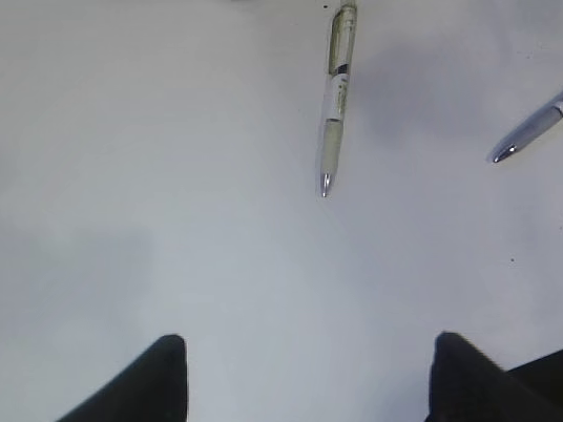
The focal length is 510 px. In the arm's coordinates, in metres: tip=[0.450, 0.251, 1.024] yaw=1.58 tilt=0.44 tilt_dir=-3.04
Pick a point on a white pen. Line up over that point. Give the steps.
White pen: at (343, 26)
Spot straight below the gripper: (319, 303)
Offset right in the picture ≈ 0.016 m
Offset up in the picture ≈ 0.196 m
Picture right, in the arm's axes = (cos(yaw), sin(yaw)) = (cos(1.58), sin(1.58)) = (-0.009, 1.000)
Picture up, in the arm's axes = (-sin(yaw), cos(yaw)) = (-1.000, -0.009)
Move = offset right × picture right + offset up × picture up = 0.016 × (-0.009, 1.000) + 0.196 × (-1.000, -0.009) = (-0.196, 0.014) m
Target = tip + move = (0.450, 0.251) + (-0.196, 0.014) = (0.254, 0.265) m
Length of the move = √((-0.196)² + 0.014²) = 0.196 m
Lined up before the move (within 0.02 m)? 0.196 ≥ 0.02, so no
